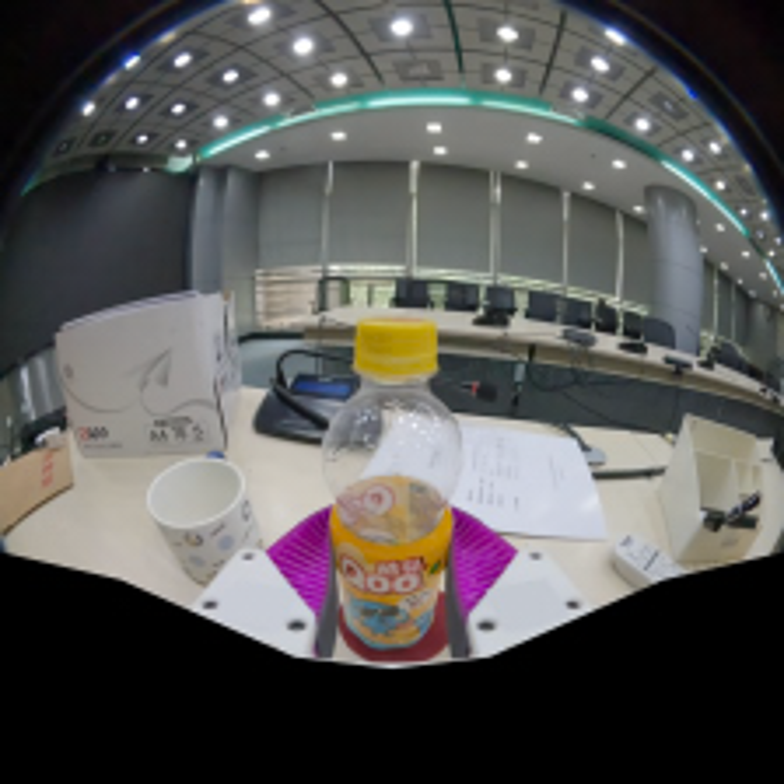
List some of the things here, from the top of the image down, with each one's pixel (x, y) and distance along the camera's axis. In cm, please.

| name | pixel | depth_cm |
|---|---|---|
| black office chair | [407, 292] | 445.3 |
| black office chair | [456, 292] | 446.1 |
| black office chair | [498, 299] | 452.7 |
| black office chair | [540, 306] | 428.6 |
| black office chair | [579, 313] | 422.3 |
| black office chair | [607, 320] | 444.6 |
| black office chair | [631, 323] | 449.6 |
| white printed paper | [512, 481] | 34.0 |
| white paper cup | [204, 516] | 24.5 |

